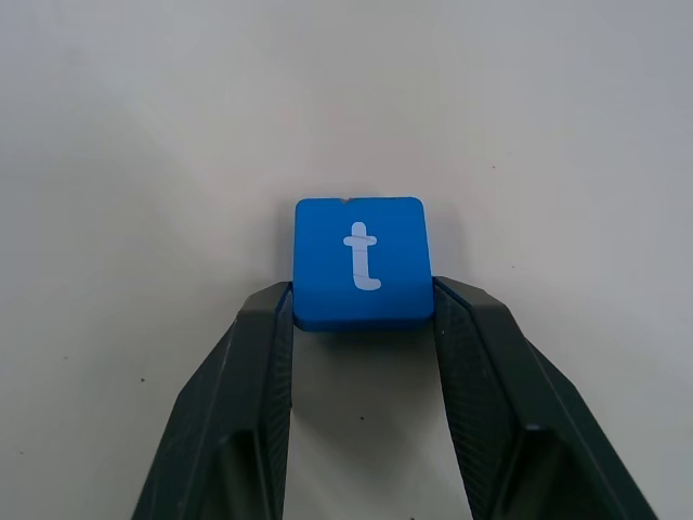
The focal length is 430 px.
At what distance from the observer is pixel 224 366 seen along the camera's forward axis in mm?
67

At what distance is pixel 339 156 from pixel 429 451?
0.086 m

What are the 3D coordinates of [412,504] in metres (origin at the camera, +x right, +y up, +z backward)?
(0.016, -0.055, -0.095)

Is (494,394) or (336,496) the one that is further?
(336,496)

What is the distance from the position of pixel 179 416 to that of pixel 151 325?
5.8 cm

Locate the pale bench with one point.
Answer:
(164, 130)

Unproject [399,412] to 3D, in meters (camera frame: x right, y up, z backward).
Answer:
(0.014, -0.037, -0.104)

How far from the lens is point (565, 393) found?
62 mm

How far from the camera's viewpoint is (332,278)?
0.316 feet

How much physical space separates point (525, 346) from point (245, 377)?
0.143 feet

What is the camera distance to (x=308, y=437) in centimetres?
10.1

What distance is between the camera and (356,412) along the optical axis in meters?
0.104

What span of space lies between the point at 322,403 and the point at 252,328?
4.1 centimetres

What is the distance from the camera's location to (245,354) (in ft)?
0.223

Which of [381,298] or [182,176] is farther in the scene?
[182,176]

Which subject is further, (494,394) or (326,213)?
(326,213)

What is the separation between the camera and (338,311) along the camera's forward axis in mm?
93

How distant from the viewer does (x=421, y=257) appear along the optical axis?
98mm
